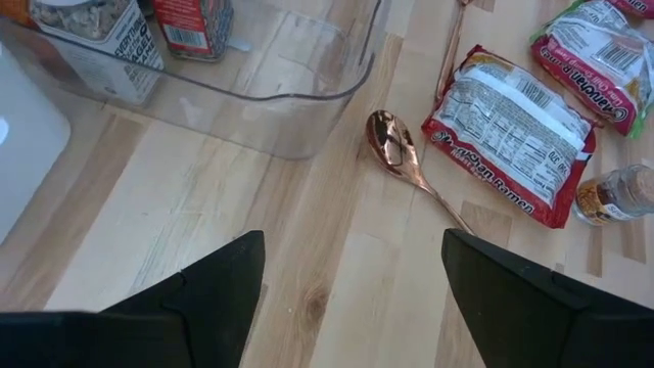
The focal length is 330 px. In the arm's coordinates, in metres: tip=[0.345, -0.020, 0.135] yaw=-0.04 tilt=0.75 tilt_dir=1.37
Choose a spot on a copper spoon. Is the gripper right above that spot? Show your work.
Copper spoon: at (386, 132)
Going straight down, the gripper lands at: (315, 288)
Error right in the image ≈ 0.052 m
Error up in the image ≈ 0.117 m
Image right, in the arm's axes = (cos(yaw), sin(yaw)) = (cos(-0.04), sin(-0.04)) = (0.999, -0.040)
Image up, in the arm's axes = (-sin(yaw), cos(yaw)) = (0.040, 0.999)
Move = error right × image right + error up × image up = 0.052 × (0.999, -0.040) + 0.117 × (0.040, 0.999) = (0.057, 0.115) m
Goal = tip + move = (0.345, -0.020) + (0.057, 0.115) = (0.402, 0.095) m
Length of the move = √(0.057² + 0.115²) = 0.128 m
Lined up (within 0.02 m)? 0.128 ≥ 0.02, so no
